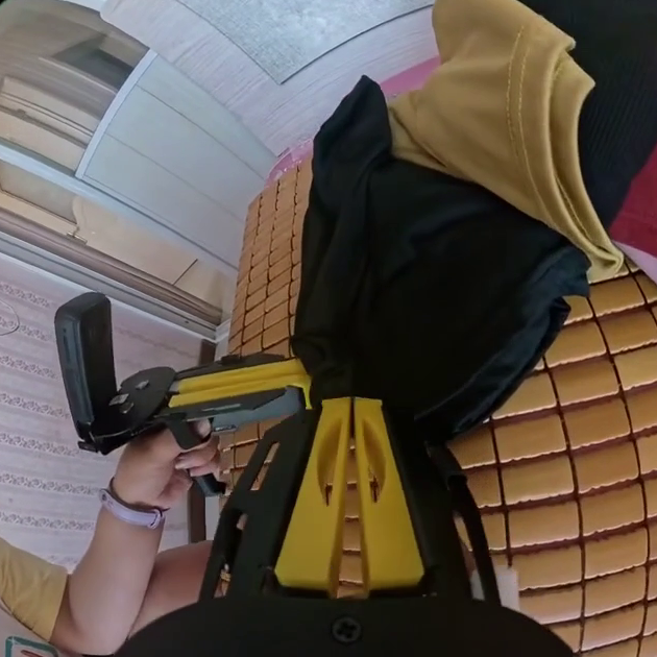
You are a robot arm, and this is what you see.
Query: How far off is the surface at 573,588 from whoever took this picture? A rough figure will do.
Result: Roughly 9 cm.
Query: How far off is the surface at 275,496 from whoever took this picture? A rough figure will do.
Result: Roughly 7 cm.
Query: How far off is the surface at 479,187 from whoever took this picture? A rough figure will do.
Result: Roughly 18 cm.
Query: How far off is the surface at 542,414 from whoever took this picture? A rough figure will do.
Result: Roughly 16 cm.
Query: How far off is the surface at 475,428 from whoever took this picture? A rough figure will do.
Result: Roughly 18 cm.
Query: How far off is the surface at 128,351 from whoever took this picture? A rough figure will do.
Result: Roughly 141 cm.
